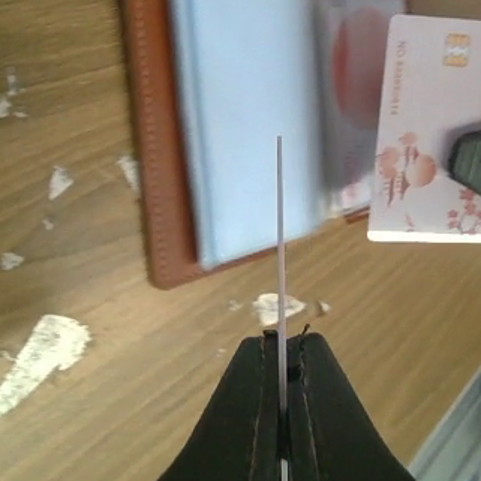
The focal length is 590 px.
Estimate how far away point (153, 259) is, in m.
0.193
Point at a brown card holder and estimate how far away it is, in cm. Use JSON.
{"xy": [168, 231], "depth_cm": 19.6}
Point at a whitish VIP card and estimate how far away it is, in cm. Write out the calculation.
Location: (454, 72)
Edges: (435, 242), (460, 20)
Size in pixels = √((460 − 435)² + (242 − 20)²) = 223 px
Actual size ≈ 8.2 cm
Distance from the camera = focal length × actual size / size in pixels = 590 × 8.2 / 223 = 21.7 cm
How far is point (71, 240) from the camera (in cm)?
17.3
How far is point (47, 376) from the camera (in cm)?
16.9
